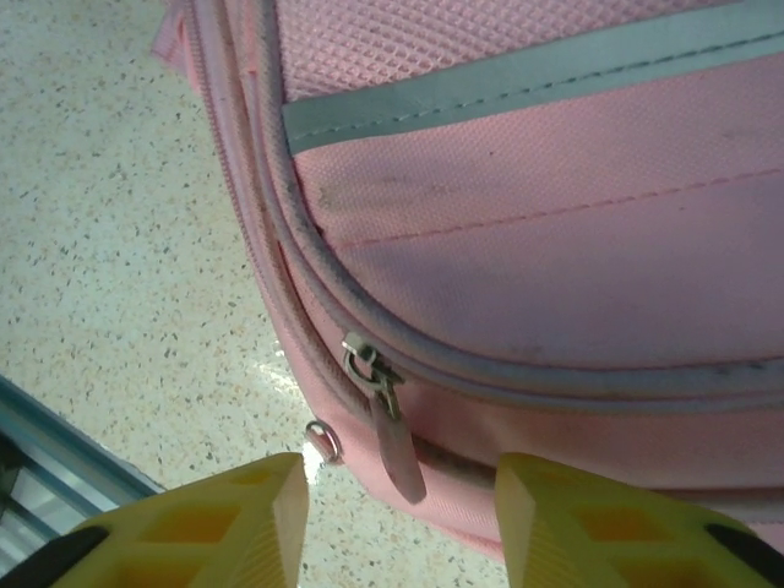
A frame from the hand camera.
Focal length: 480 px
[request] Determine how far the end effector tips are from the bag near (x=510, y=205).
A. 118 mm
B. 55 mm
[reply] B
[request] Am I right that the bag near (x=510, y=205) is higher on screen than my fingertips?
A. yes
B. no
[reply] A
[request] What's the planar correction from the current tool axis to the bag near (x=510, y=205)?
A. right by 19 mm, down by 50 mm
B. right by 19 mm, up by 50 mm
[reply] B
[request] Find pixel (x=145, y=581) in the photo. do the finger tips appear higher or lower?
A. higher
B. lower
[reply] A
